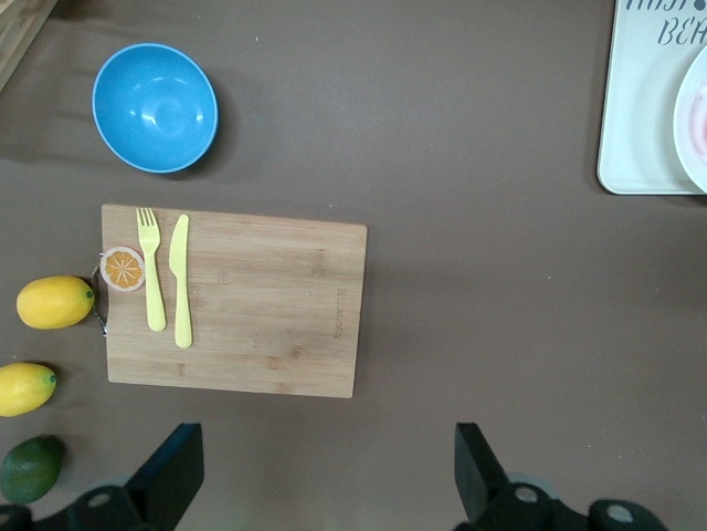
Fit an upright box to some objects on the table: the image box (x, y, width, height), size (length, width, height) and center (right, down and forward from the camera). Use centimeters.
1. blue bowl: [93, 43, 125, 130], [13.2, 12.6, 5.4], [-22.1, -17.8, 49.7] cm
2. yellow lemon: [17, 275, 77, 55], [7.6, 5.9, 5.8], [-36.2, 4.1, 53.4] cm

